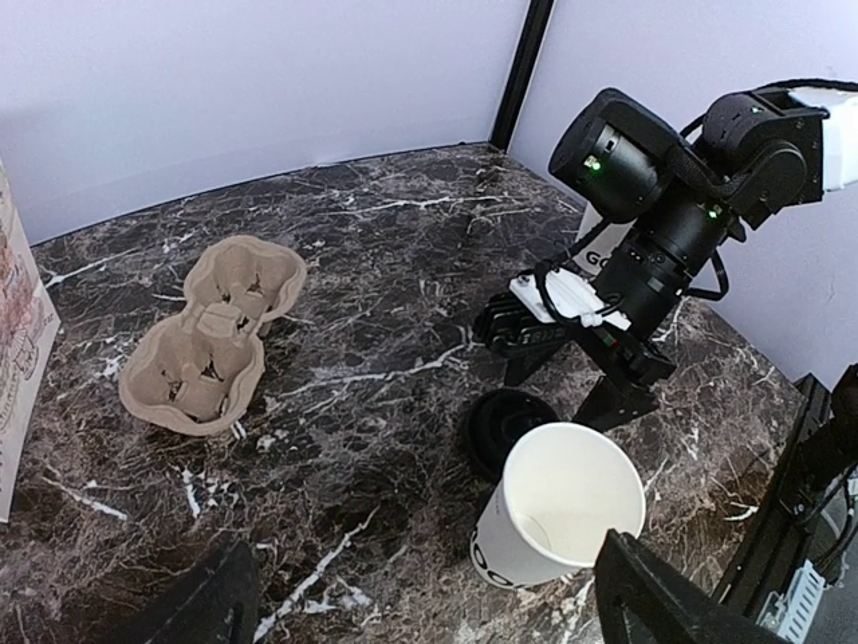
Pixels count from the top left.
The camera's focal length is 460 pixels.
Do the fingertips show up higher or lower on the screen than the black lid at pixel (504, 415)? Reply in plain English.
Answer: The fingertips are lower in the image.
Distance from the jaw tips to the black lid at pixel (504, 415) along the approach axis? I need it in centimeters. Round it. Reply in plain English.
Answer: Looking down the gripper's axis, the fingertips are behind the black lid at pixel (504, 415) by 24 centimeters.
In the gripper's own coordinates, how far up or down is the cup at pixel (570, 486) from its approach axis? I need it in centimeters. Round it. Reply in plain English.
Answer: The gripper's vertical error to the cup at pixel (570, 486), expressed in its own frame, is 13 centimeters down.
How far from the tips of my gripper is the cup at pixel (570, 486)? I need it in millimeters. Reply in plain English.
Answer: Distance from the claw tips to the cup at pixel (570, 486) is estimated at 228 millimeters.
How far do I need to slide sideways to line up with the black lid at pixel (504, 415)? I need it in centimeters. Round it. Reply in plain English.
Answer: In the left-right direction, the black lid at pixel (504, 415) is displaced from the claw by 7 centimeters right.
